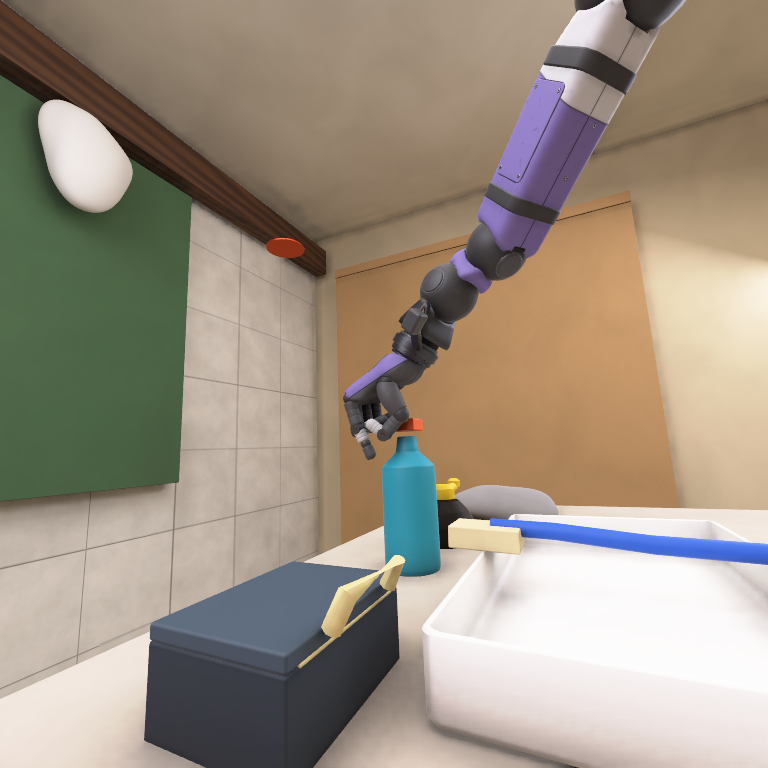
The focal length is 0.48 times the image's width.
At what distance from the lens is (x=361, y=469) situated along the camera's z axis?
6.900 feet

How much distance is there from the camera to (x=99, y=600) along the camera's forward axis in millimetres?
1227

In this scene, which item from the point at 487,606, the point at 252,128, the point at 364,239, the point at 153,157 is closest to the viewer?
the point at 487,606

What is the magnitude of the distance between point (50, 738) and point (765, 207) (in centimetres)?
239.3

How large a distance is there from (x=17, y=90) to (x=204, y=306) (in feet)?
2.71

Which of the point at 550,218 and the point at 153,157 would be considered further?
the point at 153,157

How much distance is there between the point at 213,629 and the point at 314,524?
7.150 feet

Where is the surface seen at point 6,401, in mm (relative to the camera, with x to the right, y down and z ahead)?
(-996, 46, 1022)

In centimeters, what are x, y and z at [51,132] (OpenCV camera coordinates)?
(-95.7, -72.4, 111.4)

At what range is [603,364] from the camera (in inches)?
65.62

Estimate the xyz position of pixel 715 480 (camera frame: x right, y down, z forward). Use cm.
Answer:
(131.2, 38.2, 153.3)

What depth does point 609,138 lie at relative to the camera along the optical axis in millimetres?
1797

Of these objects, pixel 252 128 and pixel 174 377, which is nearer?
pixel 174 377

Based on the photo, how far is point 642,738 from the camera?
173 millimetres

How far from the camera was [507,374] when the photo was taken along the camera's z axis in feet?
6.02

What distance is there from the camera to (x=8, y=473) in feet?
3.31

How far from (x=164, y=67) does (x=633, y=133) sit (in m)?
1.97

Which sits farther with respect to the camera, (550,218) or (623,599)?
(550,218)

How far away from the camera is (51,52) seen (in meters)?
1.18

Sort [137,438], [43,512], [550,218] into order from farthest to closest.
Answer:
[137,438] → [43,512] → [550,218]

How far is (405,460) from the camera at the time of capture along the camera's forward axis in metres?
0.50

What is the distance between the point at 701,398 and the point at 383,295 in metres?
1.54

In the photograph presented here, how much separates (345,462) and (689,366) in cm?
166.3
